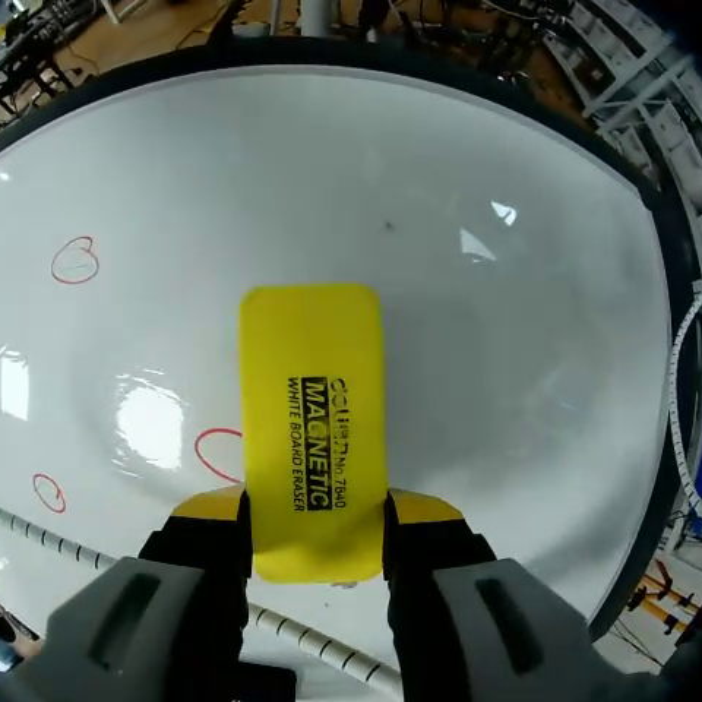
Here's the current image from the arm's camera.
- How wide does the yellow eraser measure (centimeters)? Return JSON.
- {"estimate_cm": 4.1}
